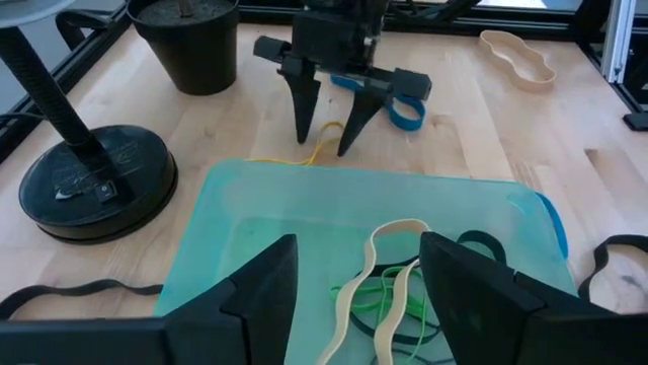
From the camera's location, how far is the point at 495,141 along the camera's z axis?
14.80 inches

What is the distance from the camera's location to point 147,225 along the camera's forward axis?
0.973 ft

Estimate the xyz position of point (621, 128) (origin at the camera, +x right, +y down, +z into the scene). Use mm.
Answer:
(358, -71, 395)

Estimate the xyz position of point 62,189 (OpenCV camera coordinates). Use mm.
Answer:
(-229, 2, 281)

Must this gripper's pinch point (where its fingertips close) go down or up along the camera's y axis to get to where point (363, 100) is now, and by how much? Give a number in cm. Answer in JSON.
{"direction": "up", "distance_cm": 9.9}

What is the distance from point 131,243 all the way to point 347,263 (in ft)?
0.622

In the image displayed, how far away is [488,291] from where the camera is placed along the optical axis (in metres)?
0.068

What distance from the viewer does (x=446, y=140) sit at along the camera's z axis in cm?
37.5

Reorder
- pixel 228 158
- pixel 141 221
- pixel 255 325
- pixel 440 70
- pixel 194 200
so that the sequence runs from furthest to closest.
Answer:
pixel 440 70, pixel 228 158, pixel 194 200, pixel 141 221, pixel 255 325

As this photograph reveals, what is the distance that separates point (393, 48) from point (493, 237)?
34.0cm

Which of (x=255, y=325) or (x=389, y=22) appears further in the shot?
(x=389, y=22)

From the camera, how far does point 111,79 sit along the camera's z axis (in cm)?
43.4

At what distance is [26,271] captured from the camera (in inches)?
10.50

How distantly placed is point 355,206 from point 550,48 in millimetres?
464

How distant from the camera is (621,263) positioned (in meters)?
0.283

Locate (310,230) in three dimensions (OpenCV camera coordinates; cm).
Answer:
(-1.5, 4.0, 29.7)

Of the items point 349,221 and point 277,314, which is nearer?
point 277,314

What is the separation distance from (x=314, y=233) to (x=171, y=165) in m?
0.156

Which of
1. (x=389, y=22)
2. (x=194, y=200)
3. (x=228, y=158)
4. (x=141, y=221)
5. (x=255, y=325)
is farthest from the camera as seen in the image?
(x=389, y=22)

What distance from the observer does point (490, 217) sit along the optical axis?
0.282m

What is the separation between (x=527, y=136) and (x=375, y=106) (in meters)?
0.205

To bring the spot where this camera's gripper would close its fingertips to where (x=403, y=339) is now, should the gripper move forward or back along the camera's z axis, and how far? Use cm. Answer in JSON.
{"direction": "forward", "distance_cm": 12.7}

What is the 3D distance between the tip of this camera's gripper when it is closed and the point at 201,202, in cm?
16.1

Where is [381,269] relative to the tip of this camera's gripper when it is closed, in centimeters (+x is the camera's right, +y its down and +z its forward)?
(3.3, 4.7, 15.2)

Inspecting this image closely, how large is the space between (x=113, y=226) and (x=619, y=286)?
427 millimetres

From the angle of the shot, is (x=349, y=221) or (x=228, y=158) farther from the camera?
(x=228, y=158)

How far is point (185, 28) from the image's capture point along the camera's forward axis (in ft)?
1.089
